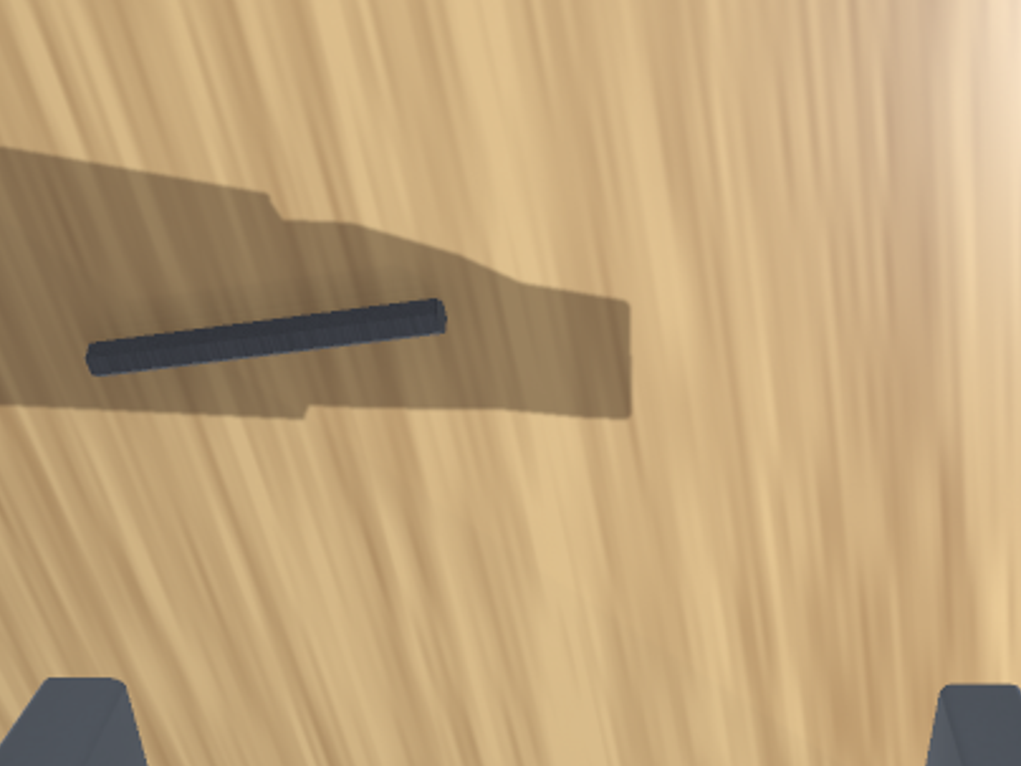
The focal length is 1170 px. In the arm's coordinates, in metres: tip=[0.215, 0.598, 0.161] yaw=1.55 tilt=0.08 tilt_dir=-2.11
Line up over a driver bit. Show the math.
Driver bit: at (266, 337)
Where the gripper would land: (602, 396)
Gap right in the image ≈ -0.056 m
Gap up in the image ≈ 0.013 m
Image right, in the arm's axes = (cos(yaw), sin(yaw)) = (cos(1.55), sin(1.55)) = (0.021, 1.000)
Image up, in the arm's axes = (-sin(yaw), cos(yaw)) = (-1.000, 0.021)
Move = gap right × image right + gap up × image up = -0.056 × (0.021, 1.000) + 0.013 × (-1.000, 0.021) = (-0.014, -0.056) m
New position = tip + move = (0.215, 0.598) + (-0.014, -0.056) = (0.201, 0.542) m
Distance to move = √((-0.014)² + (-0.056)²) = 0.058 m
Lined up already (within 0.02 m)? 0.058 ≥ 0.02, so no
